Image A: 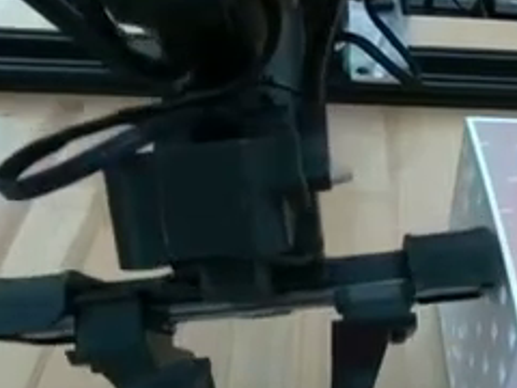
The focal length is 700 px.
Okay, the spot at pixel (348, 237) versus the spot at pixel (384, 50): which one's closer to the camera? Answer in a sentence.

The spot at pixel (348, 237) is closer.

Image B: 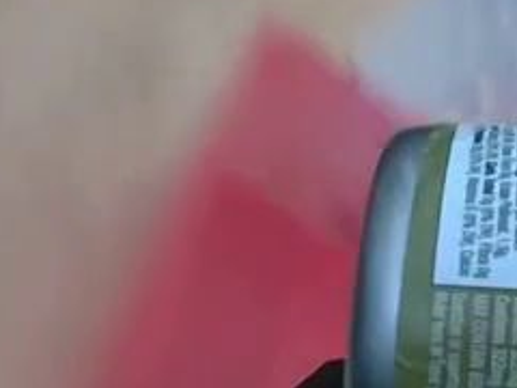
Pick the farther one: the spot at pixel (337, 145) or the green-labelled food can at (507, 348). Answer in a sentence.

The spot at pixel (337, 145) is deeper.

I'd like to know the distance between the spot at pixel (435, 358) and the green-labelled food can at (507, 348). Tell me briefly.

Somewhere around 8 millimetres.

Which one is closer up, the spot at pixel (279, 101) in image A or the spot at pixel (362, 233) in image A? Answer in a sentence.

It looks like the spot at pixel (279, 101) in image A is nearer.

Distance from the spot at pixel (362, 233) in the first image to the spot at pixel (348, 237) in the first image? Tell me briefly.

Best guess: 10 millimetres.

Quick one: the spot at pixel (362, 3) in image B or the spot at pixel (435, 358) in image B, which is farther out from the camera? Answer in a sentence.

The spot at pixel (362, 3) in image B is further.

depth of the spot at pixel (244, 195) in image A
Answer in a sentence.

Its depth is about 194 millimetres.

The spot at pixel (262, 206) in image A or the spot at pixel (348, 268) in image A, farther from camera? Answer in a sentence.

The spot at pixel (348, 268) in image A lies farther out.

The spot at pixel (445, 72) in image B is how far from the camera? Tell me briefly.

Looks like 303 millimetres.

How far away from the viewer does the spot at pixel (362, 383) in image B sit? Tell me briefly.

About 79 millimetres.

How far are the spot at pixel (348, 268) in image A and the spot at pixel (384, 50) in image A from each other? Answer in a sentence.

The distance is about 383 millimetres.

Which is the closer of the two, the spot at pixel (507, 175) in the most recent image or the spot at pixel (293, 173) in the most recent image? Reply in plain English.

Going with the spot at pixel (507, 175) in the most recent image.

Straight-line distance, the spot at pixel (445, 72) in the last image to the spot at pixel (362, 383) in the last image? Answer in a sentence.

They're about 246 millimetres apart.

